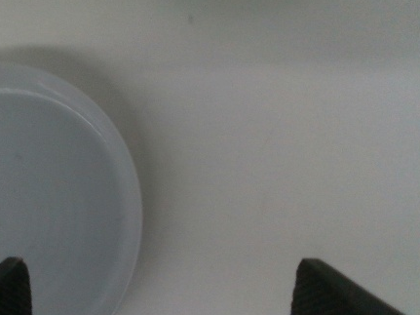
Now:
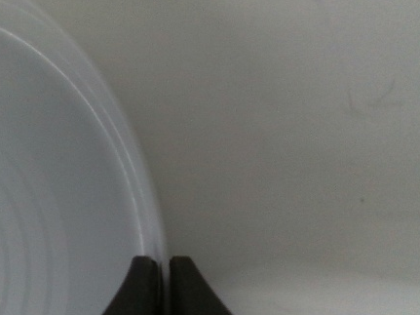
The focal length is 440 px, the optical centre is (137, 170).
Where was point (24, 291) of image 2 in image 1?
out of view
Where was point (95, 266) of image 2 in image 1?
out of view
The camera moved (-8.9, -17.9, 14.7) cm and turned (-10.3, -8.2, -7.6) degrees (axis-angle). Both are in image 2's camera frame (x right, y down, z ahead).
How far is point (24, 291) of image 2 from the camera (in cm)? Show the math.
In image 1: out of view, so can't triangulate
Depth by eye ≈ 15.0 cm
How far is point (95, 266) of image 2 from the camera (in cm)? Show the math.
In image 1: out of view, so can't triangulate
Depth by eye ≈ 14.4 cm
